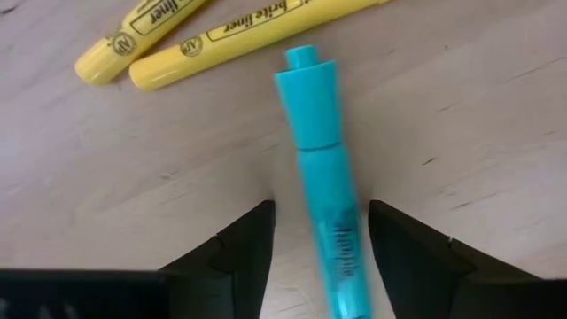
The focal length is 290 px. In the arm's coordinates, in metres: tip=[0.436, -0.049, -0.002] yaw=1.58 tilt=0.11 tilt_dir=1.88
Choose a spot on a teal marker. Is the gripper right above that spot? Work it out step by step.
Teal marker: at (321, 168)
Spot straight below the gripper: (312, 212)
Offset right in the image ≈ 0.000 m
Offset up in the image ≈ 0.021 m
Image right, in the arm's axes = (cos(yaw), sin(yaw)) = (cos(1.58), sin(1.58)) = (-0.009, 1.000)
Image up, in the arm's axes = (-sin(yaw), cos(yaw)) = (-1.000, -0.009)
Move = offset right × image right + offset up × image up = 0.000 × (-0.009, 1.000) + 0.021 × (-1.000, -0.009) = (-0.021, 0.000) m
Target = tip + move = (0.436, -0.049) + (-0.021, 0.000) = (0.415, -0.049) m
Length of the move = √((-0.021)² + 0.000²) = 0.021 m
Lined up (within 0.02 m)? 0.021 ≥ 0.02, so no
